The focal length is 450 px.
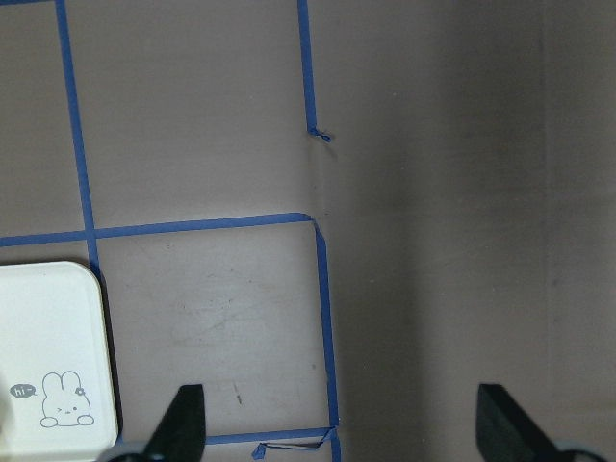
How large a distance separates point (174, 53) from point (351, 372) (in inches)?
14.91

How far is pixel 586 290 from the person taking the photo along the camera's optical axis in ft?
1.553

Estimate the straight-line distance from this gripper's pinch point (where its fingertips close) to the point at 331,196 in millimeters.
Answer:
317

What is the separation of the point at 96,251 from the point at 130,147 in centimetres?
11.5

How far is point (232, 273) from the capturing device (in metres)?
0.472

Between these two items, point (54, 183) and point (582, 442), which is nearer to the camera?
point (54, 183)

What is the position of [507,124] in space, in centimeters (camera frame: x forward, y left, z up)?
(45.4, -20.1, 11.0)

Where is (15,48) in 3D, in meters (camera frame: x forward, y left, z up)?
(0.446, 0.296, 0.185)

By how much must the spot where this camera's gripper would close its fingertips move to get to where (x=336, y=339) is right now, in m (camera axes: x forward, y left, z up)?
(0.320, -0.016, -0.057)

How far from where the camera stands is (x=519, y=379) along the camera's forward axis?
1.591 feet

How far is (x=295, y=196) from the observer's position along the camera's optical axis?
46.3cm

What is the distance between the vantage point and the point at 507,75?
1.470 feet

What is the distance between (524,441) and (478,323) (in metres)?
0.388

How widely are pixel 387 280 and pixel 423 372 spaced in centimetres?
10.9

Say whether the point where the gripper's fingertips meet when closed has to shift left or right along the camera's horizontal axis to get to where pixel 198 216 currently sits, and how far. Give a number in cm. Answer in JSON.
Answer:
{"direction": "left", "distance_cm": 12.9}

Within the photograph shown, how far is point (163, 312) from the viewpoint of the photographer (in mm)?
477

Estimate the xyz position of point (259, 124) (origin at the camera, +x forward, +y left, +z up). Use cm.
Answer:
(45.4, 5.2, 11.0)

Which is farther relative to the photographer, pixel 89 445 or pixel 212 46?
pixel 89 445

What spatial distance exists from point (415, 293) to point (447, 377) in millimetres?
101

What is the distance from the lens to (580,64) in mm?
447

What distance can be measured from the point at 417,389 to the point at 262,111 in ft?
1.111

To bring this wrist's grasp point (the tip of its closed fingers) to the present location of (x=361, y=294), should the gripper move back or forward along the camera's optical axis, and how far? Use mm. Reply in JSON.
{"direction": "forward", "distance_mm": 314}

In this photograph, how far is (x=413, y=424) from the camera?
49.1 centimetres

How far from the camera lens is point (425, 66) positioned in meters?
0.447

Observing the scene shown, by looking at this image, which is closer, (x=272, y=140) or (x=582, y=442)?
(x=272, y=140)
